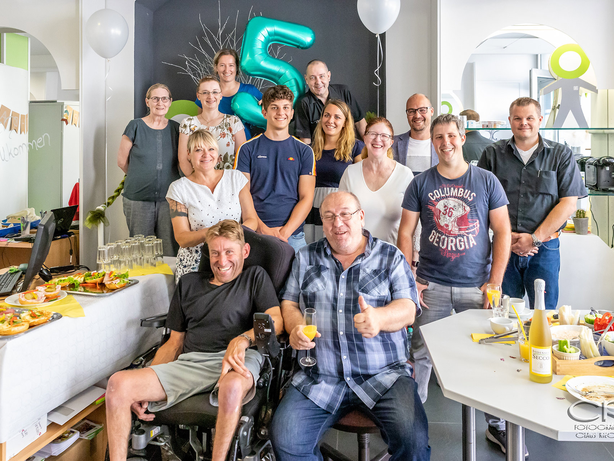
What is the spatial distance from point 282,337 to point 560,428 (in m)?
1.15

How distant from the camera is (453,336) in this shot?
1886mm

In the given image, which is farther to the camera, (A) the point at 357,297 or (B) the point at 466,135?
(B) the point at 466,135

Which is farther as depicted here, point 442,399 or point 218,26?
point 218,26

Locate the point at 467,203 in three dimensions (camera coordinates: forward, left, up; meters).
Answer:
(2.45, -0.80, 0.13)

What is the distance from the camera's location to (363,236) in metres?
2.14

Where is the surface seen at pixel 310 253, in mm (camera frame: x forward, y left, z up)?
(2147, -15, -100)

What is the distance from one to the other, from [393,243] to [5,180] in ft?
14.4

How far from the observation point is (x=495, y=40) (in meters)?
3.96

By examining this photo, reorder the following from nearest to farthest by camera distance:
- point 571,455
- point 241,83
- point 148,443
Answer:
point 148,443 → point 571,455 → point 241,83

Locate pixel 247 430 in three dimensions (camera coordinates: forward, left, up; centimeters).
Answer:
(178, 21, -71)

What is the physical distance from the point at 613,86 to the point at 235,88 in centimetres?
290

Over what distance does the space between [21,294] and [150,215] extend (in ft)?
5.89

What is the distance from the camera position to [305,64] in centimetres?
469

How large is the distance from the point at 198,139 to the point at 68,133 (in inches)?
125

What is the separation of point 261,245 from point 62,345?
0.92 metres

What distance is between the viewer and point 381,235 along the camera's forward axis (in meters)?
2.80

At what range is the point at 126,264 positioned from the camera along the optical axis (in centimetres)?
282

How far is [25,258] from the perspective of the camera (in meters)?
4.44

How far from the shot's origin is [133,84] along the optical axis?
4637mm

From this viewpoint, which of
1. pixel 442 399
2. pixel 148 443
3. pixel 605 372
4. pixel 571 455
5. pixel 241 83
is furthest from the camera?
pixel 241 83

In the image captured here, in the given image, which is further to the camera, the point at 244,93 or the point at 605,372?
the point at 244,93

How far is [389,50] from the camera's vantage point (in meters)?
4.26
